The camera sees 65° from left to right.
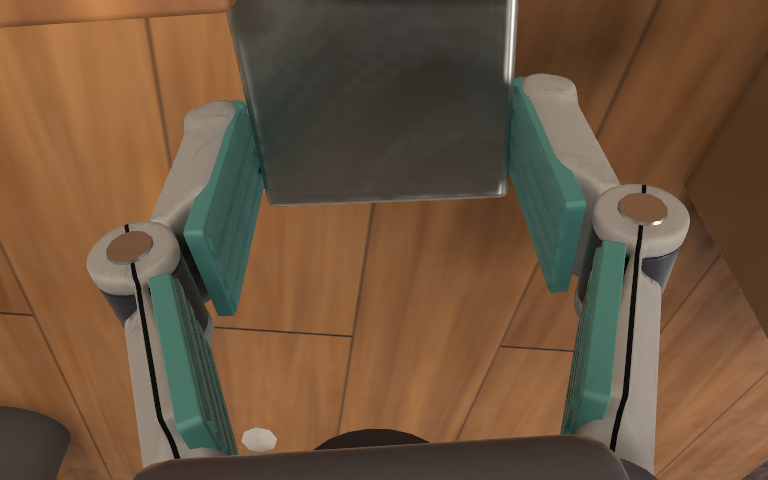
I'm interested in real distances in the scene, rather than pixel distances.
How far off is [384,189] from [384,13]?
0.042 m

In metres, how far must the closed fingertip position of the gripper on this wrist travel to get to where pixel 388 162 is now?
0.007

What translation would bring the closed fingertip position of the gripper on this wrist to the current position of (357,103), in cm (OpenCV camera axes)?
(-0.6, -1.3, -0.2)

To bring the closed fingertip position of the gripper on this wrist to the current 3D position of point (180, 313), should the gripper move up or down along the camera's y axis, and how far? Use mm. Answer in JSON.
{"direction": "down", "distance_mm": 29}

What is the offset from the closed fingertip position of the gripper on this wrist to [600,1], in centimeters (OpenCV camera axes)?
(11.1, -10.4, 17.0)

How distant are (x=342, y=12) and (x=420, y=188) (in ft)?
0.147

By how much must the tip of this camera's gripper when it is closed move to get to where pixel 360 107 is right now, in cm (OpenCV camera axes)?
(-0.5, -1.2, -0.1)

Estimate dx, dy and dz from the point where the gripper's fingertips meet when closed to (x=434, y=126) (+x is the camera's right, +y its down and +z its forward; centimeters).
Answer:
(1.2, -0.8, 0.1)

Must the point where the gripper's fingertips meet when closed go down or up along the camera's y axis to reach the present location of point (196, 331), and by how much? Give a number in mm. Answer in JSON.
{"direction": "down", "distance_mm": 33}

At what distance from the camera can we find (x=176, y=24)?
312 mm

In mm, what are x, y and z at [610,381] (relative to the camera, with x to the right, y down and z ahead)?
(29, 18, 78)

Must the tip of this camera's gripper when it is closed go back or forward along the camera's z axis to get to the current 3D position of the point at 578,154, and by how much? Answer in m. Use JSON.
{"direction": "back", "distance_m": 0.024}

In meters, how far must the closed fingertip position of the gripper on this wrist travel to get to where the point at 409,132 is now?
0.009

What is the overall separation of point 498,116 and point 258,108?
0.177 feet

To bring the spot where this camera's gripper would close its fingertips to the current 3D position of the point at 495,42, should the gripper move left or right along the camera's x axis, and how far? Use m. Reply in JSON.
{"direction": "right", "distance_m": 0.023}

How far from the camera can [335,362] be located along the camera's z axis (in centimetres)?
54.1

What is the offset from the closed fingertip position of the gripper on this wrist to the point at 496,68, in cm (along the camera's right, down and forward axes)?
(2.4, -1.9, -0.8)

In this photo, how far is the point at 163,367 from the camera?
0.085 metres

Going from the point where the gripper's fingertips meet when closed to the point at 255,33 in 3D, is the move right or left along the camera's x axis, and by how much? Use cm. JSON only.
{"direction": "left", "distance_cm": 2.6}

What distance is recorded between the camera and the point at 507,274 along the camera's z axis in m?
0.456
